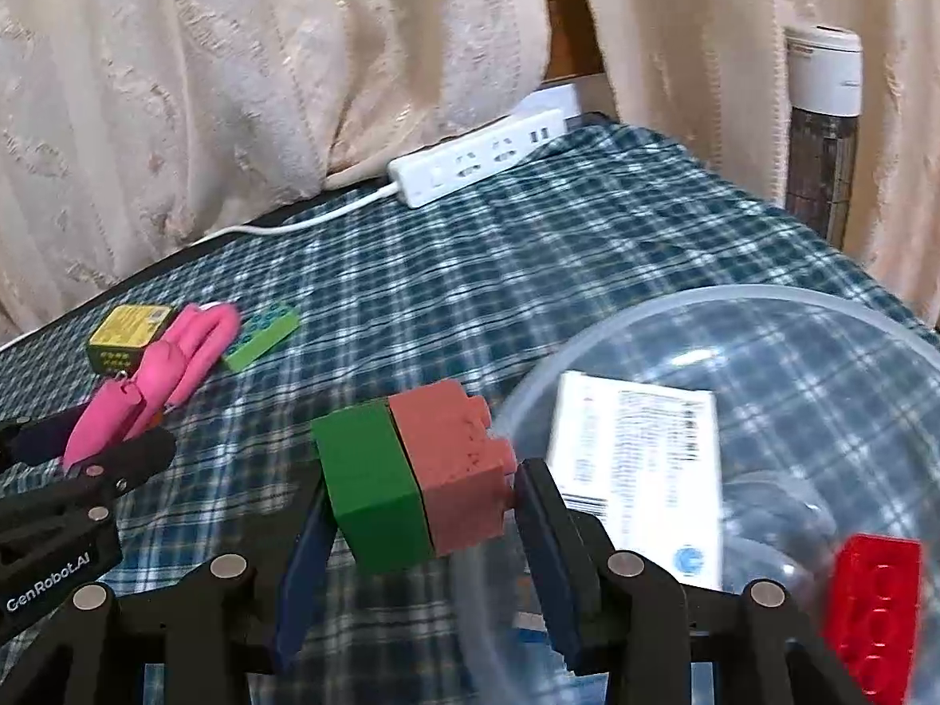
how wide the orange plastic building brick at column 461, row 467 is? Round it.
roughly 2 cm

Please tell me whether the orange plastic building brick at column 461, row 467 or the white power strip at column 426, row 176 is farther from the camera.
the white power strip

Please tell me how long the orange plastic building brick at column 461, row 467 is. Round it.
roughly 4 cm

